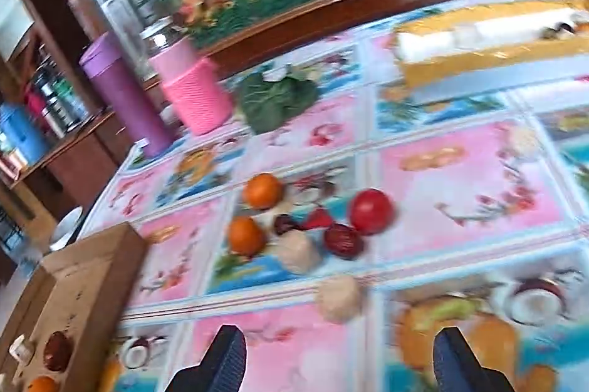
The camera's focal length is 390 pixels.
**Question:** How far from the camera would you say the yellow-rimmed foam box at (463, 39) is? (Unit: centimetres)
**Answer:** approximately 42 cm

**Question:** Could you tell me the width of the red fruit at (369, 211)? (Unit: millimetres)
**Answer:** approximately 30 mm

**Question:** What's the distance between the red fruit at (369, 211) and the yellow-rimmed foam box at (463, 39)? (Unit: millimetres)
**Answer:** approximately 317 mm

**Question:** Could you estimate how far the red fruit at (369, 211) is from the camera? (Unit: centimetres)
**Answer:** approximately 26 cm

